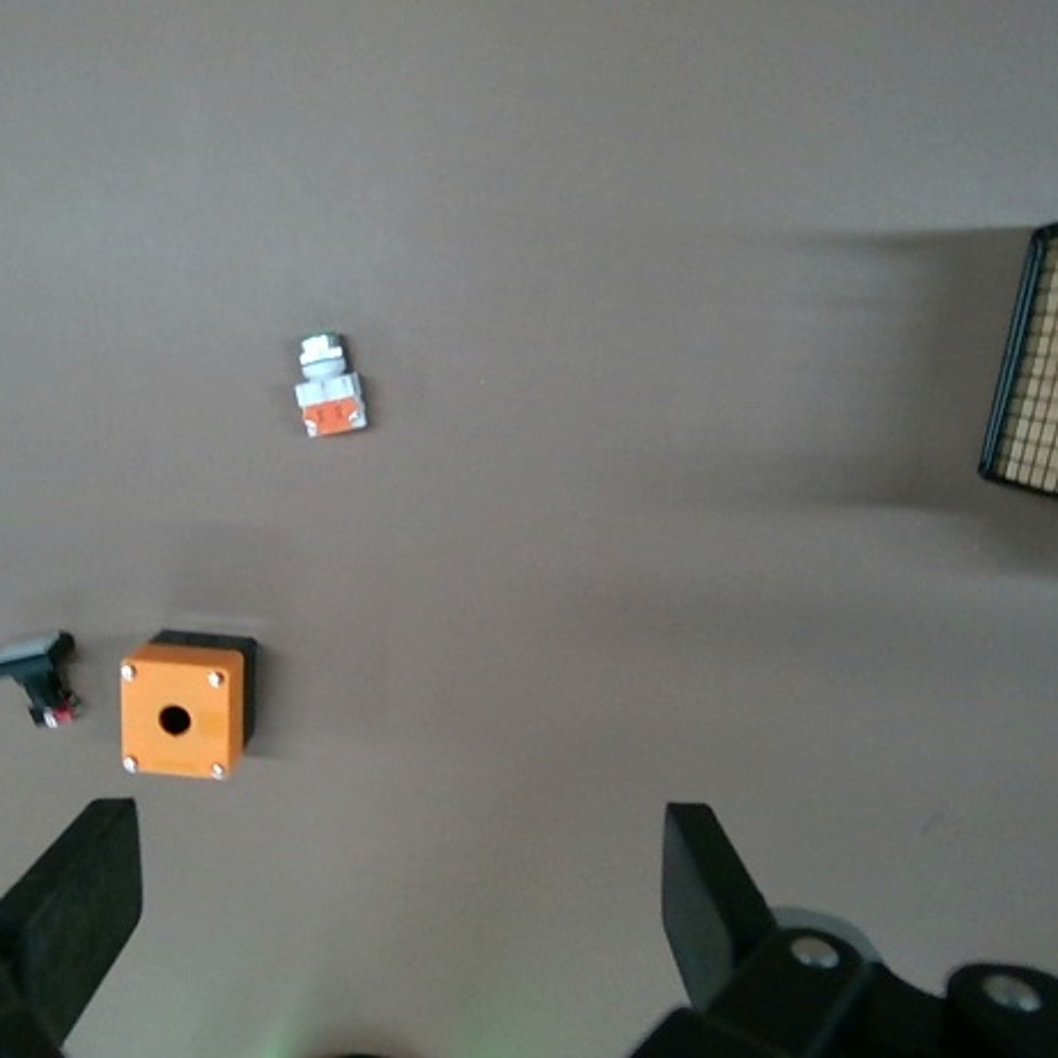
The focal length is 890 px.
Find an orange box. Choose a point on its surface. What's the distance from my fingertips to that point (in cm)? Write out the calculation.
Where the fingertips would meet: at (401, 853), depth ≈ 16.4 cm
Orange box: at (187, 689), depth ≈ 57.0 cm
Ahead = object depth − fingertip depth = 57.0 − 16.4 = 40.6 cm
Right of the fingertips ≈ -16.3 cm
Down from the fingertips ≈ 4.9 cm
Total distance = √(ahead² + right² + down²) = √(40.6² + (-16.3)² + 4.9²) = 44.0 cm
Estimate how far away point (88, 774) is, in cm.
65.7
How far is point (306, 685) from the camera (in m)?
0.632
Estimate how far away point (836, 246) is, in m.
0.553
